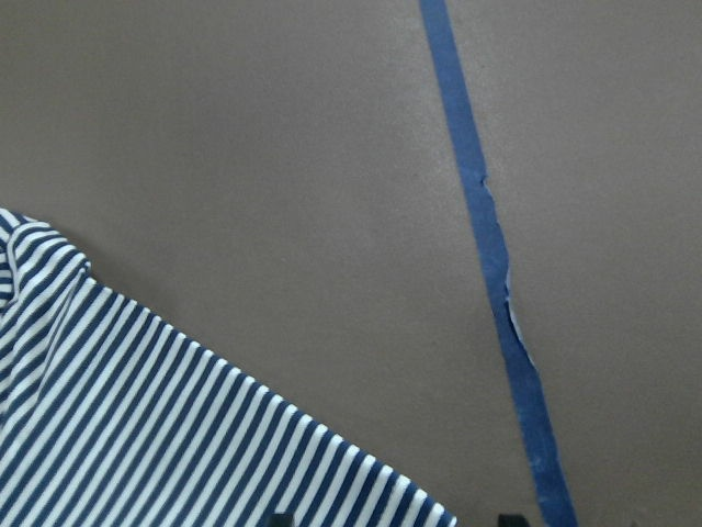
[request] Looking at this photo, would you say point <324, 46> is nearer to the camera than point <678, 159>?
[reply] nope
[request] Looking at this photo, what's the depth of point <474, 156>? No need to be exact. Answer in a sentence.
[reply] The z-distance from the camera to point <474, 156> is 8 inches.
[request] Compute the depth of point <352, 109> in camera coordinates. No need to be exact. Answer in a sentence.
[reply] The distance from the camera to point <352, 109> is 8 inches.
